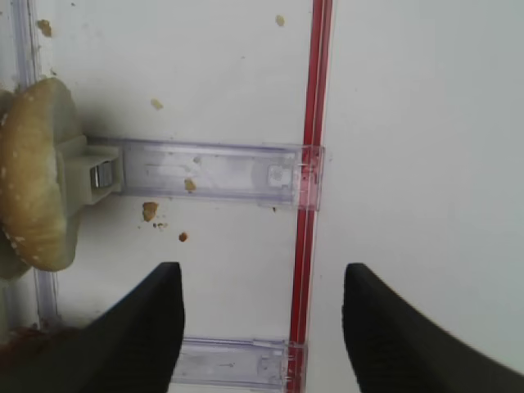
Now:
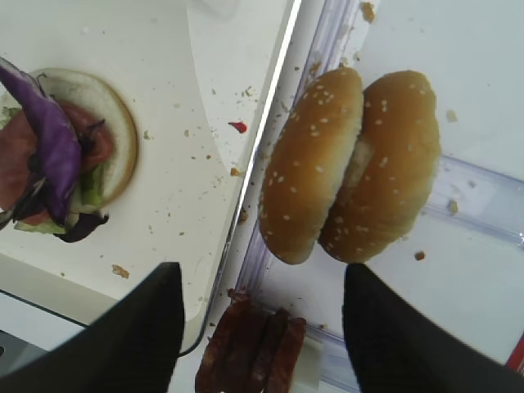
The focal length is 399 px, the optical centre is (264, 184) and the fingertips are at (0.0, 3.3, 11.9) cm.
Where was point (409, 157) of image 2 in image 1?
[17, 162]
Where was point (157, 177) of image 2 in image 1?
out of view
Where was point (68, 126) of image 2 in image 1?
out of view
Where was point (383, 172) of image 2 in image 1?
[5, 182]
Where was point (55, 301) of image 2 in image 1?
out of view
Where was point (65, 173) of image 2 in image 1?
out of view
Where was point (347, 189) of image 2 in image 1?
out of view
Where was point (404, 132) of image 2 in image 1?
[12, 140]
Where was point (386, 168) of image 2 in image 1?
[6, 177]
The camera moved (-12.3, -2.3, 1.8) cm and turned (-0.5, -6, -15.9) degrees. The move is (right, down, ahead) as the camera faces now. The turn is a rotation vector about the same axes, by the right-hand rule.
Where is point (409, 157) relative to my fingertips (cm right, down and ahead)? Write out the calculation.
Same point in image 1: (17, 162)
Lens distortion: small
Without the rotation = (17, 162) rotated by (0.5, 6, 15.9) degrees = (86, 102)
Parallax in x = 86 − 409 = -323 px
Pixels from centre = 86 − 264 = -178 px
Depth = (focal length × move right − pixels from centre × move ahead) / parallax = (399 × (-12.3) − (-178) × 1.8) / (-323) = (-4907.7 − (-320.4)) / (-323) = -4587.3 / (-323) = 14.2 cm
Right of the camera = (x − centre x) × depth / focal length = (409 − 264) × 14.2 / 399 = 5.2 cm
Down from the camera = (y − centre y) × depth / focal length = (157 − 184) × 14.2 / 399 = -1.0 cm
From the fingertips = (right, down, depth) − fingertips = (5.2, -1.0, 14.2) − (0.0, 3.3, 11.9) = (5.2, -4.3, 2.3) cm
Would closing now pinch that exact spot? no
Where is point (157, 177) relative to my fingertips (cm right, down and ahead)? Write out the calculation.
Same point in image 1: out of view, so can't triangulate
Depth ≈ 25.7 cm
Right of the camera = (x − centre x) × depth / focal length = (157 − 264) × 25.7 / 399 = -6.9 cm
Down from the camera = (y − centre y) × depth / focal length = (177 − 184) × 25.7 / 399 = -0.5 cm
From the fingertips = (right, down, depth) − fingertips = (-6.9, -0.5, 25.7) − (0.0, 3.3, 11.9) = (-6.9, -3.8, 13.8) cm
Would closing now pinch that exact spot? no
